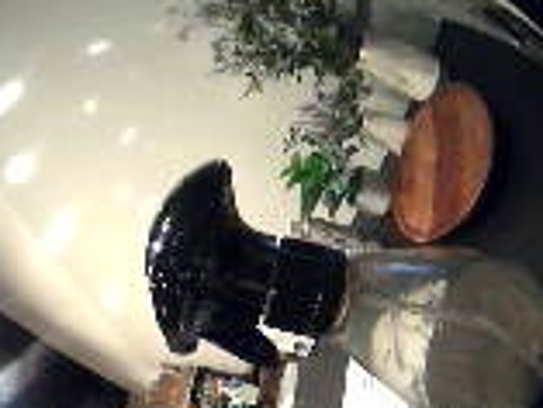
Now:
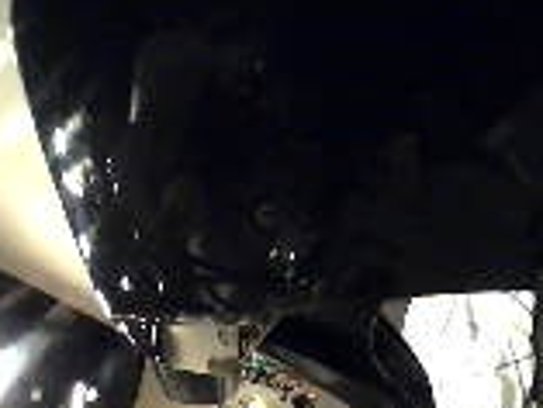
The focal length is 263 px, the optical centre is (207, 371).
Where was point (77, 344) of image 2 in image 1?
[56, 385]
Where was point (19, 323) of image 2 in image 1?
[2, 358]
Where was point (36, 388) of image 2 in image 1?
out of view
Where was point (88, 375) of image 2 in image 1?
out of view
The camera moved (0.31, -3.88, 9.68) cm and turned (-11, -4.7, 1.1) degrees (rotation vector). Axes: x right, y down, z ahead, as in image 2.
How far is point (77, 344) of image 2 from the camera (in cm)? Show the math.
In image 1: (56, 385)
Lens distortion: too large to triangulate
Depth by eye: about 425.2 cm
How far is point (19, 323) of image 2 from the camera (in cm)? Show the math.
In image 1: (2, 358)
Lens distortion: too large to triangulate
Depth by eye: about 304.8 cm
